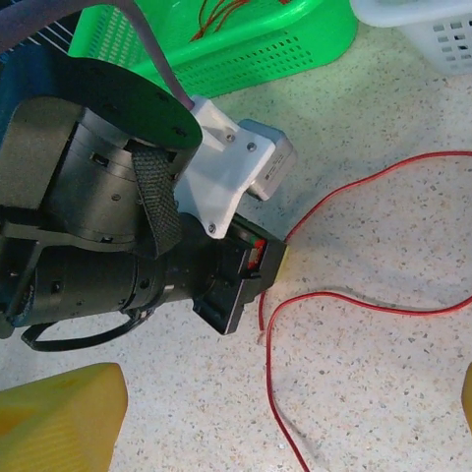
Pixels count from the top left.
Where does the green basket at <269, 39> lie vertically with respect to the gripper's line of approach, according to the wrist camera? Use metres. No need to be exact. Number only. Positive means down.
-0.08
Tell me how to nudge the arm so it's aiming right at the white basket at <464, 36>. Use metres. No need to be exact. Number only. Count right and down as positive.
(0.11, -0.08)
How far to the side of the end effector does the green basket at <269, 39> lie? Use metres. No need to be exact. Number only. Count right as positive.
-0.02
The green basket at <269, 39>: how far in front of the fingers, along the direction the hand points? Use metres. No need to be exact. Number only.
0.30
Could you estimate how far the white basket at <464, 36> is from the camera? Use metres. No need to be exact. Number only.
0.24
